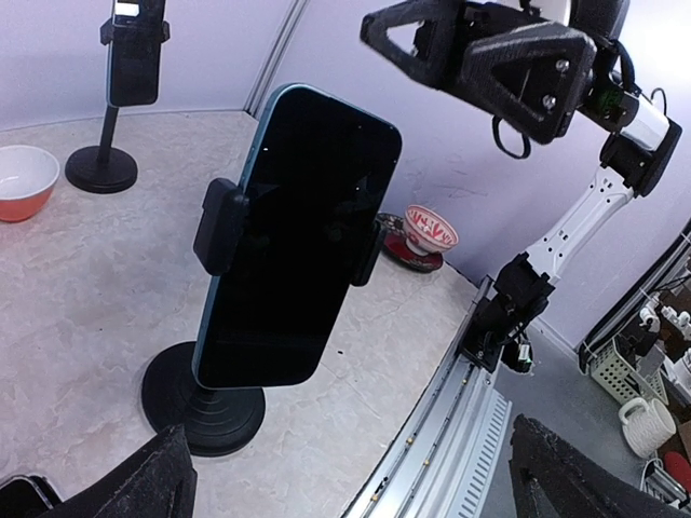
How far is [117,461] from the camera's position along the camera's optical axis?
0.746 feet

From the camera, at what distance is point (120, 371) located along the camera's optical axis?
0.286 m

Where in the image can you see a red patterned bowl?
(429,231)

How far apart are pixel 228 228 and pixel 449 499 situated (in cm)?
35.6

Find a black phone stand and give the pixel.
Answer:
(206, 396)

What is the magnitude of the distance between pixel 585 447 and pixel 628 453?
0.541 ft

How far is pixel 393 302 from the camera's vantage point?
1.856ft

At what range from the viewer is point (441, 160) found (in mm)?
781

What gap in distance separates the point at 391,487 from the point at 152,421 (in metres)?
0.226

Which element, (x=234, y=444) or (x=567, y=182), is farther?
(x=567, y=182)

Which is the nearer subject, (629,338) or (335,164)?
(335,164)

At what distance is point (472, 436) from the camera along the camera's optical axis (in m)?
0.416

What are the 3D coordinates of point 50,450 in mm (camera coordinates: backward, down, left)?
(-201, 145, 224)

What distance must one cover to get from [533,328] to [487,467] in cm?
41.3

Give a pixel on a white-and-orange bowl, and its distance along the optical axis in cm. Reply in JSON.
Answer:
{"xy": [22, 178], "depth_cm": 34.3}

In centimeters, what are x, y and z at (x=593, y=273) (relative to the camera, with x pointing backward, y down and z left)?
(-68.4, 2.9, -51.5)

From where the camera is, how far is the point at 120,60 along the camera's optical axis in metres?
0.338

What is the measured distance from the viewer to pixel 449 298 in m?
0.654

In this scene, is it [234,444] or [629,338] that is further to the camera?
[629,338]

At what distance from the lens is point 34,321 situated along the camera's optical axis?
0.267 m

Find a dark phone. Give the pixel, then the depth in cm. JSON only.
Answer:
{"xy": [297, 239], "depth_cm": 16.6}
